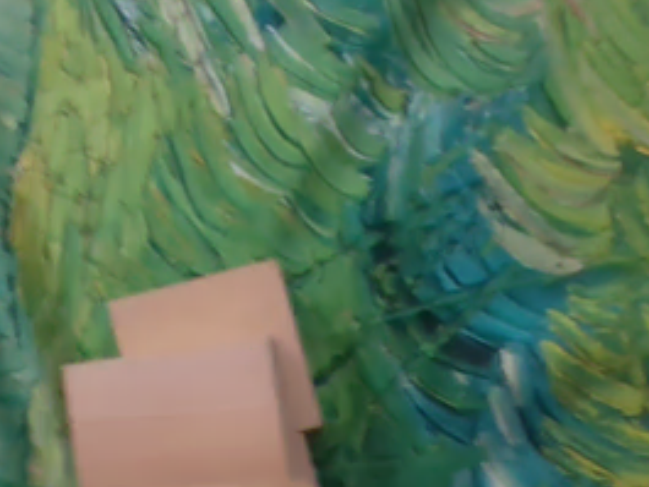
(1) Camera-to-spot at [554, 199] range? Give it in cm.
Solution: 43.5 cm
(2) In the actual world, the spot at [495, 463] is how far from the spot at [395, 402]? Give it in cm.
Solution: 4.3 cm
(3) Determine whether the spot at [495, 463] is located at a distance greater than 70 cm from the camera. Reply YES or NO.
Solution: NO
(4) How far does the camera sit from the spot at [395, 402]? Give it in cm.
Solution: 42.5 cm
